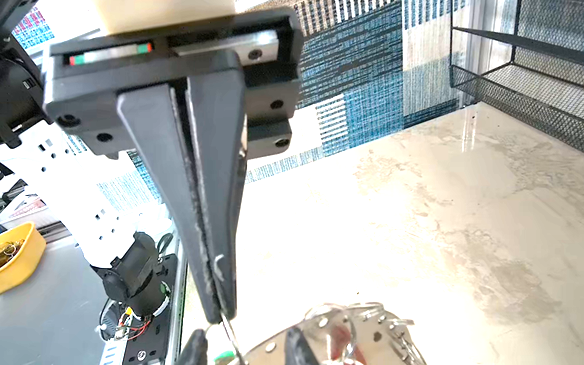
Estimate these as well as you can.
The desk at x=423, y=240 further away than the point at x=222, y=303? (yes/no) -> Yes.
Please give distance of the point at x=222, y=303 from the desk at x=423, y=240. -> Roughly 45.3 cm.
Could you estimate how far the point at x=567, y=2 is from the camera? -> Roughly 54.4 cm.
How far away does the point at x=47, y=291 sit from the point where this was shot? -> Roughly 57.9 cm.
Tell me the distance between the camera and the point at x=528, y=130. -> Roughly 63.0 cm.
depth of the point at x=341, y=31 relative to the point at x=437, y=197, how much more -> Roughly 9.3 cm.
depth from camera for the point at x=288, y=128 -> Roughly 15.7 cm.
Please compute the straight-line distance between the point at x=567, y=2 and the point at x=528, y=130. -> Roughly 19.7 cm.
